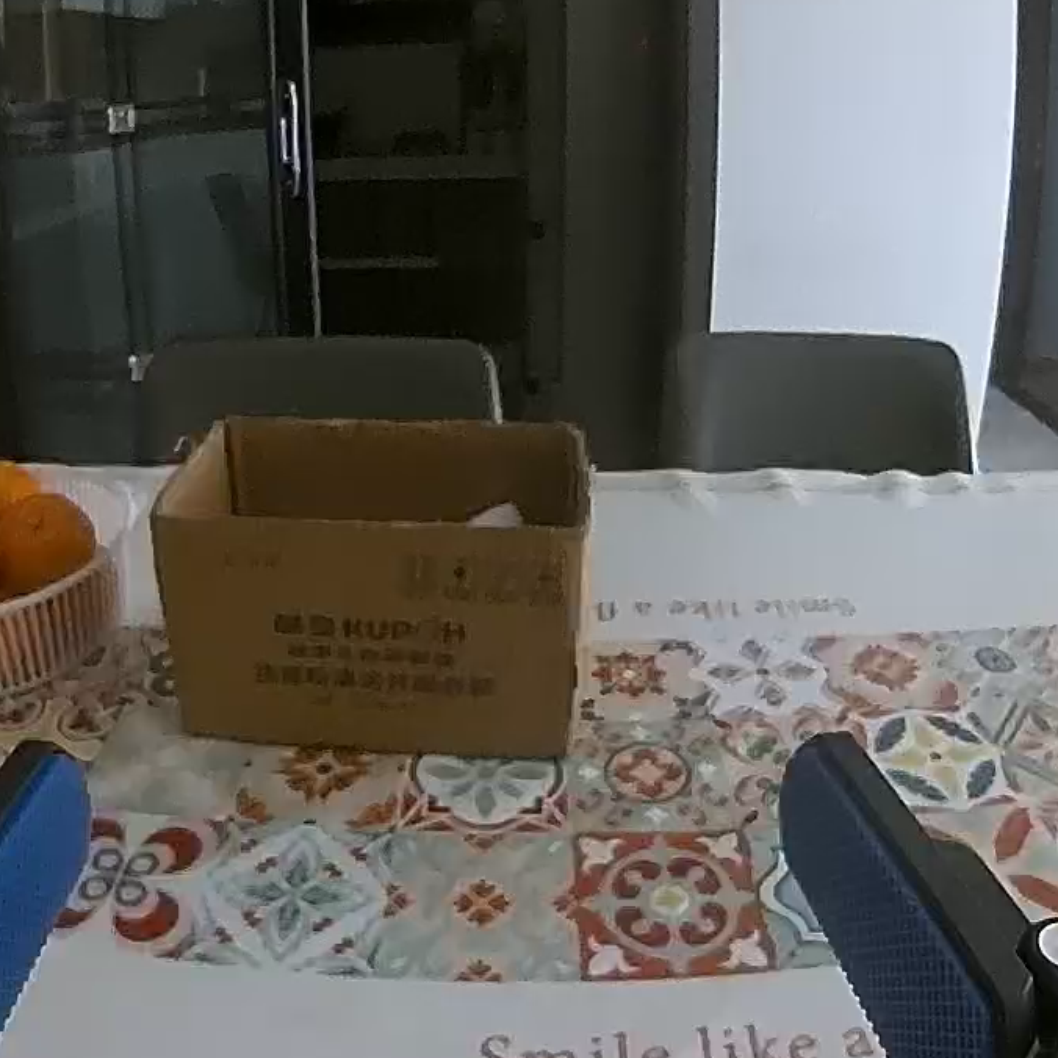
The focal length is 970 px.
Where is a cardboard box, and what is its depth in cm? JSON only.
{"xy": [377, 601], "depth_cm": 49.8}
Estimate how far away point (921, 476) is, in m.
0.953
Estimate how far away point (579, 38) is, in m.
1.702
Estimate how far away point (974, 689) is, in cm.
56.5
